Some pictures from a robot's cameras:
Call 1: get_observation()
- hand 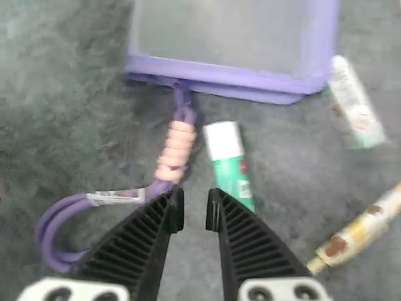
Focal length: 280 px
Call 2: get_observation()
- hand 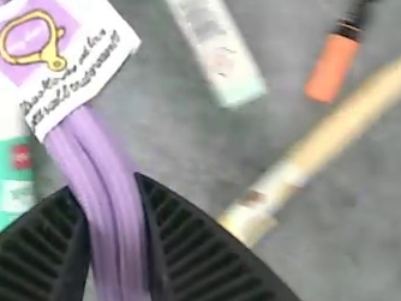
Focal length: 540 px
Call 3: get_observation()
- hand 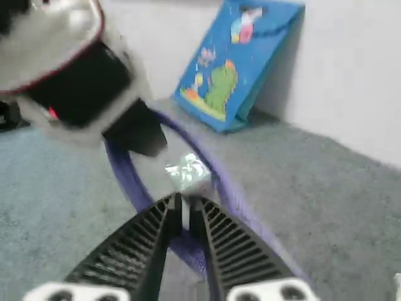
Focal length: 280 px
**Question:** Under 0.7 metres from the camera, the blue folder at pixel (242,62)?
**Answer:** yes

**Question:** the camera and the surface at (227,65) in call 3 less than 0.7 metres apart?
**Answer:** yes

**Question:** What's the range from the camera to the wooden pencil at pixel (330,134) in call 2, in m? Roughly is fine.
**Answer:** 0.21 metres

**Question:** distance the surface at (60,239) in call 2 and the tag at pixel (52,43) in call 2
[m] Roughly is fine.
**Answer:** 0.04 metres

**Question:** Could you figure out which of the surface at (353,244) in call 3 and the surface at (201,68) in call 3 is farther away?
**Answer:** the surface at (201,68) in call 3

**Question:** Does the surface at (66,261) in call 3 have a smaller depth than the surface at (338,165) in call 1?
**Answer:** no

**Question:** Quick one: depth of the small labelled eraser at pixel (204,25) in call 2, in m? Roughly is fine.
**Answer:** 0.19 metres

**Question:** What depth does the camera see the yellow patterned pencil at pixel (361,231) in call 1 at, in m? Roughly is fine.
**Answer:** 0.18 metres

